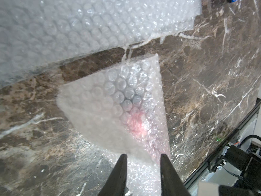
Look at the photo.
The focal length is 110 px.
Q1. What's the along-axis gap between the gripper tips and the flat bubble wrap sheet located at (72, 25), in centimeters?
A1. About 6.5 centimeters.

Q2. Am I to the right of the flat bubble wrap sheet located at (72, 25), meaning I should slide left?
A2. Yes

